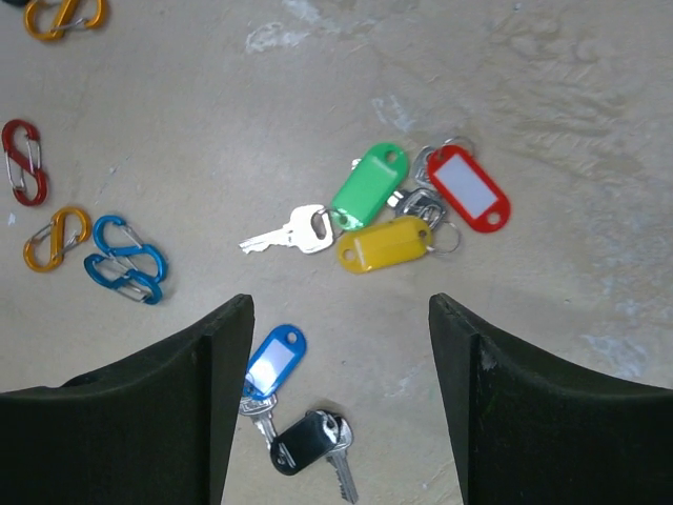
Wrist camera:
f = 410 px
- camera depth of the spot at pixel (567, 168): 19.3 cm.
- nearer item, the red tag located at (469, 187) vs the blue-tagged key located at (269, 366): The red tag.
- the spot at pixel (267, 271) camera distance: 22.7 cm.
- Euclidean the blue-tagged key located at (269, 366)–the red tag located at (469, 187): 14.2 cm.
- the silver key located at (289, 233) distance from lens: 22.0 cm.
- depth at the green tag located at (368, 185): 20.6 cm.
